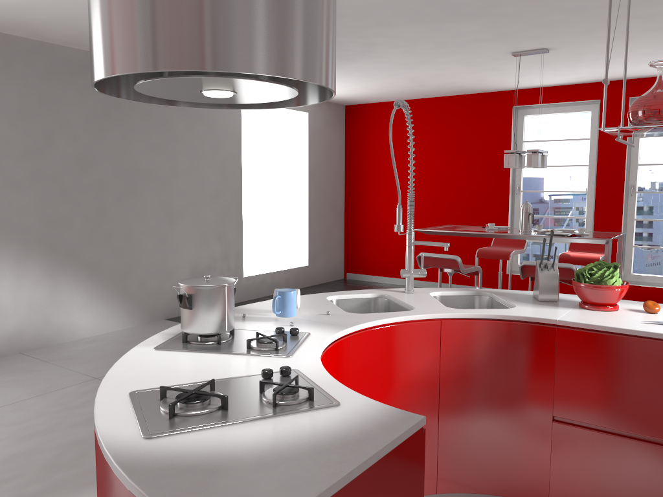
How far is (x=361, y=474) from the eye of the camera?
42.9 inches

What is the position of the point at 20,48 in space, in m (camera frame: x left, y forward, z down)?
(2.53, 4.67, -1.63)

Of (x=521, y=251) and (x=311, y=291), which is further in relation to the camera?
(x=311, y=291)

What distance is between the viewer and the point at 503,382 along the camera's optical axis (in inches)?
94.0

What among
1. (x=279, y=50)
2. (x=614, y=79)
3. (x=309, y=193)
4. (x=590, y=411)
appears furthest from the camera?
(x=309, y=193)

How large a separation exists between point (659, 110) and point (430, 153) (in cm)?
569

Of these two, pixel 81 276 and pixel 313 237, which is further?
pixel 313 237

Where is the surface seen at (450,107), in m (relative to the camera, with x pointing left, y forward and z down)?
(-1.58, 7.58, -1.87)

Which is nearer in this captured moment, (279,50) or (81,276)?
(279,50)

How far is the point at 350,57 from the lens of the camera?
5.38 m

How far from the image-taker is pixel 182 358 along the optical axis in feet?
5.72

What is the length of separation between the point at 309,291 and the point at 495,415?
5.38 metres

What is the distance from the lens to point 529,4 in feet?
12.4

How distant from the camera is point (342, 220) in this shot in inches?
342

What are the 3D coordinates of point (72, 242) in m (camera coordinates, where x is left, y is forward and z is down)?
(2.32, 5.15, -0.05)

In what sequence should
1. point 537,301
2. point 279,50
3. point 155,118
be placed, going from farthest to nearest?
point 155,118 → point 537,301 → point 279,50

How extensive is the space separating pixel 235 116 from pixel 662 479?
5.67 m

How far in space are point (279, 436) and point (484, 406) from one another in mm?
1454

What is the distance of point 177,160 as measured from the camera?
6042mm

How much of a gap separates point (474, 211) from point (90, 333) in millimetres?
4832

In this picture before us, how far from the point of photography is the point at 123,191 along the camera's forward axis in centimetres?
554

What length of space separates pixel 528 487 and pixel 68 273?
4.26m

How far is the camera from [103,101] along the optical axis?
209 inches
